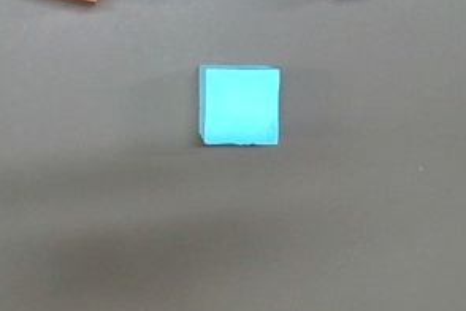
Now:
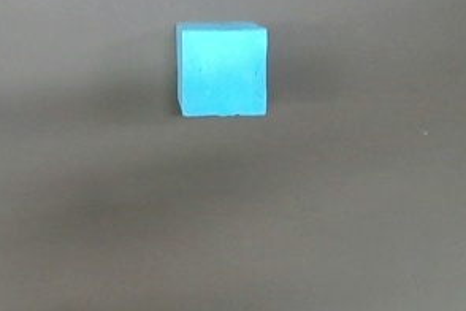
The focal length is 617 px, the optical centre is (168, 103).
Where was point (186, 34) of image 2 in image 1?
[209, 72]
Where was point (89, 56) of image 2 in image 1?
[122, 91]
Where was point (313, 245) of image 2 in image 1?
[319, 270]
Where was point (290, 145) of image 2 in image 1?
[299, 176]
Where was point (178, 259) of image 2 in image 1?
[195, 280]
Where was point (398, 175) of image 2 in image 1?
[397, 207]
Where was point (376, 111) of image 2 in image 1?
[376, 148]
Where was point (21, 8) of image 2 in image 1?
[64, 48]
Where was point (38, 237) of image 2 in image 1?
[69, 255]
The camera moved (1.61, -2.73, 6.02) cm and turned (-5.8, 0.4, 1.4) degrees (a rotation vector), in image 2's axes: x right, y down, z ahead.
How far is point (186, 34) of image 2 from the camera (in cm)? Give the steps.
In image 1: (209, 72)
Lens distortion: small
With the camera's turn undone = (209, 72) rotated by (5.8, -0.4, -1.4) degrees = (204, 8)
Shift in y = 8 − 34 = -26 px
Pixels from centre = 8 − 103 = -95 px
Depth = (focal length × move down − pixels from centre × move ahead) / shift = (617 × (-2.73) − (-95) × 6.02) / (-26) = (-1684.41 − (-571.9)) / (-26) = -1112.51 / (-26) = 42.8 cm
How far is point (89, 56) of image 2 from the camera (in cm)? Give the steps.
In image 1: (122, 91)
Lens distortion: small
With the camera's turn undone = (122, 91) rotated by (5.8, -0.4, -1.4) degrees = (116, 29)
Shift in x = 116 − 89 = 27 px
Pixels from centre = 116 − 168 = -52 px
Depth = (focal length × move right − pixels from centre × move ahead) / shift = (617 × 1.61 − (-52) × 6.02) / 27 = (993.37 − (-313.04)) / 27 = 1306.41 / 27 = 48.4 cm
